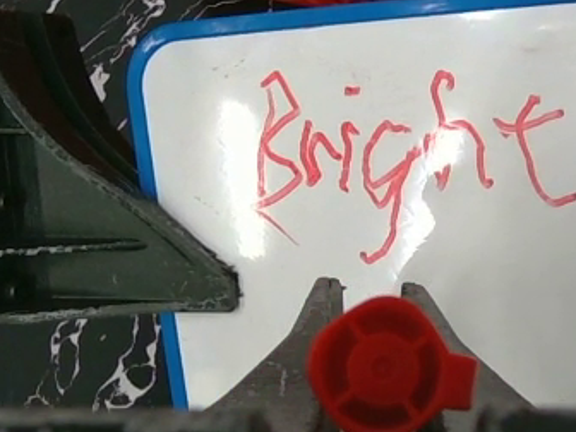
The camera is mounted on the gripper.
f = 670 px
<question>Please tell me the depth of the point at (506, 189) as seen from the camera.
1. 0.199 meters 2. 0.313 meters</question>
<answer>1</answer>
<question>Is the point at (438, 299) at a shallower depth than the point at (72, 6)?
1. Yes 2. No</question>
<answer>1</answer>
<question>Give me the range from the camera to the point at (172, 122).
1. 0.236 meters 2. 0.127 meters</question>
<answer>1</answer>
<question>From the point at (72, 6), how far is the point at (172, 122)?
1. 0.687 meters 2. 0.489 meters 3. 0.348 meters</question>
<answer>3</answer>
